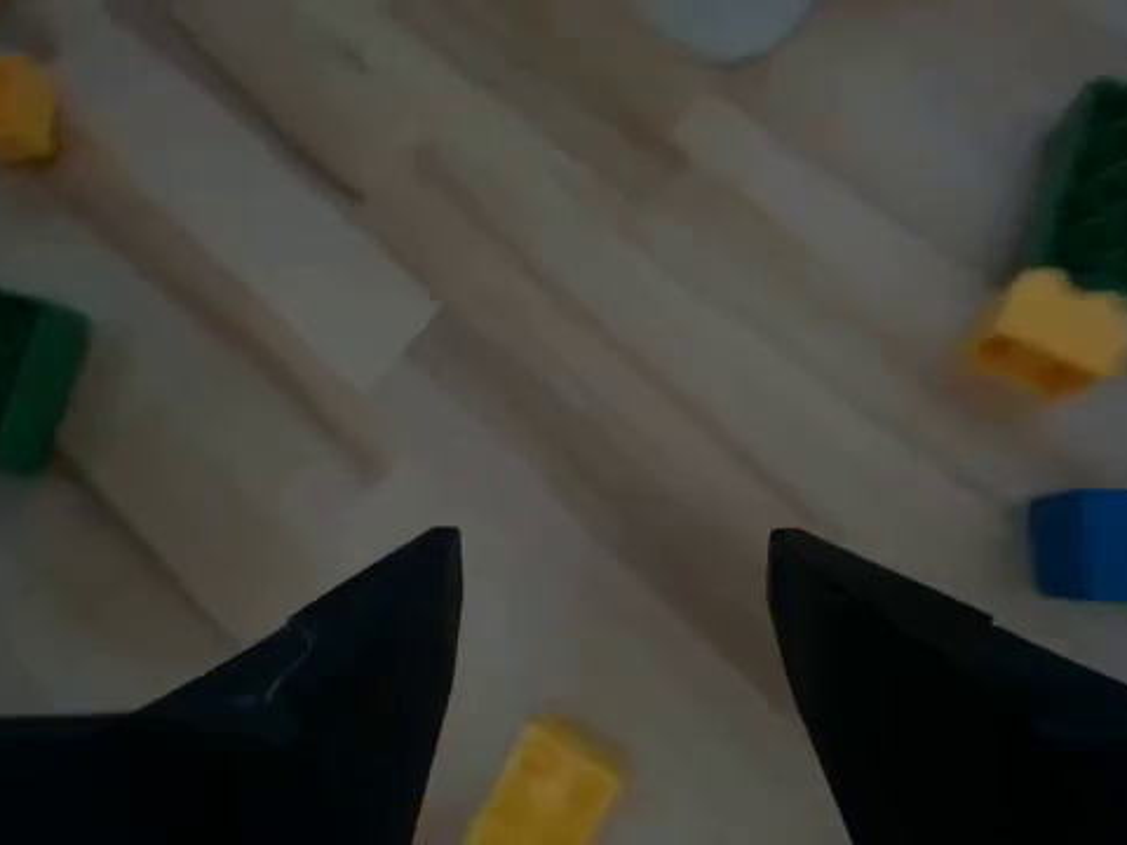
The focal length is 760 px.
### In the picture, if the yellow brick located at column 1062, row 329 slid a little to the right, would the sideways gap between the yellow brick located at column 1062, row 329 and the green brick located at column 22, row 343 widen?
Options: yes | no
yes

### To push the yellow brick located at column 1062, row 329 closer to the green brick located at column 22, row 343, which way in the camera image should the gripper shove it, right or left?
Options: right | left
left

